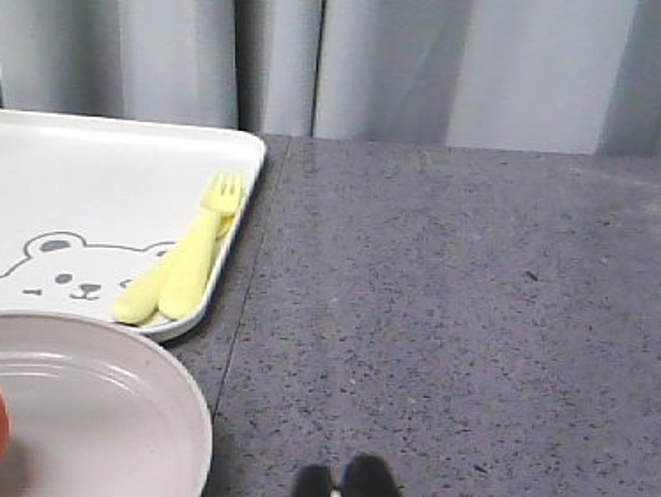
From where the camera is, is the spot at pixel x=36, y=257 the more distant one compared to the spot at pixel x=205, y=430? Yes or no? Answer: Yes
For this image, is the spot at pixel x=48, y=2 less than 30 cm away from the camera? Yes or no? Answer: No
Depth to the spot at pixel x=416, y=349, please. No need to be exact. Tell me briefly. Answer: I'd say 46 cm.
